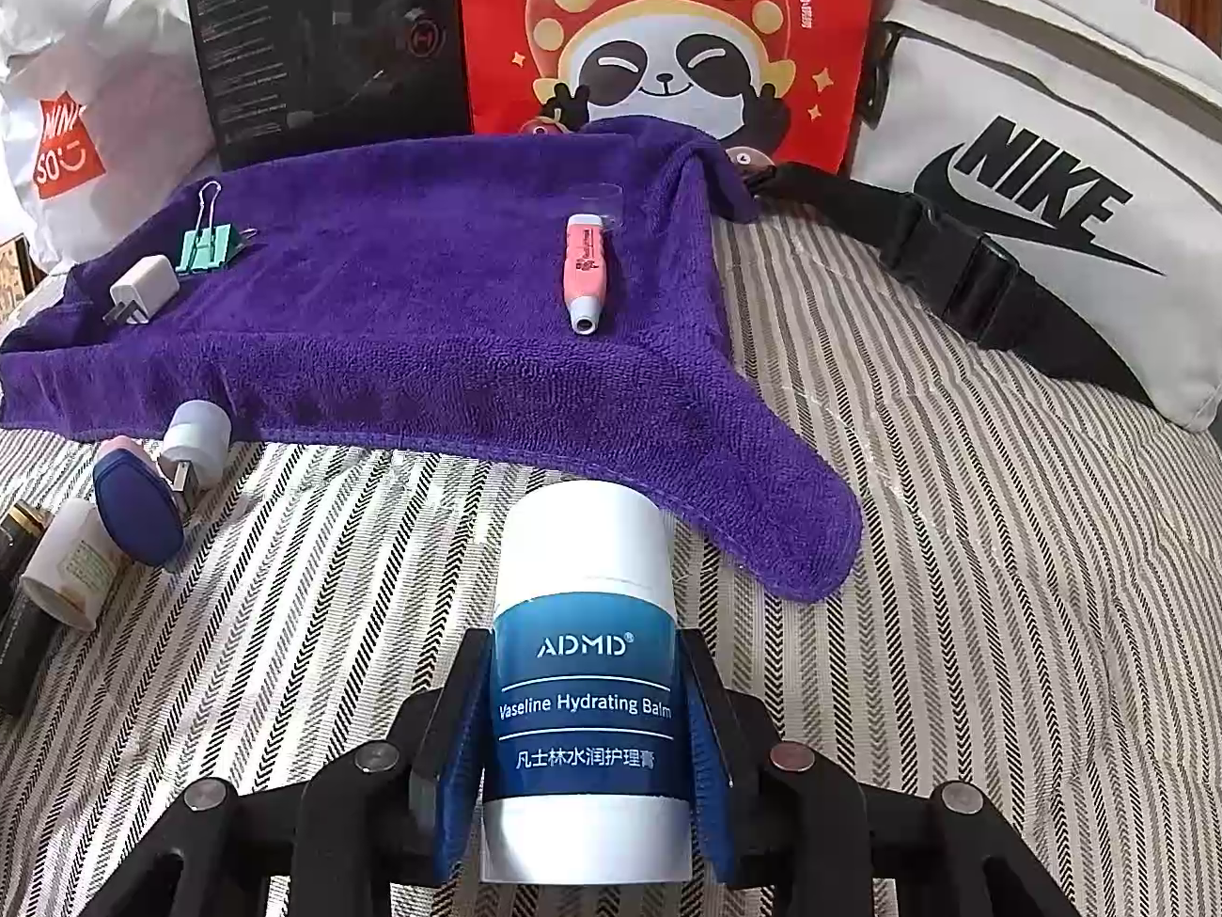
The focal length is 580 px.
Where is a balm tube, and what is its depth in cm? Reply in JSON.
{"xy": [587, 764], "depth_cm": 8.1}
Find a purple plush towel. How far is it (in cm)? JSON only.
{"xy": [393, 301], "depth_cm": 21.6}
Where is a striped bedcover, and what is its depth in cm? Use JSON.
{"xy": [1062, 624], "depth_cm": 12.3}
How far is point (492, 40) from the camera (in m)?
0.25
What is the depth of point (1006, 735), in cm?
10.5
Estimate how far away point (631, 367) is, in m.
0.13
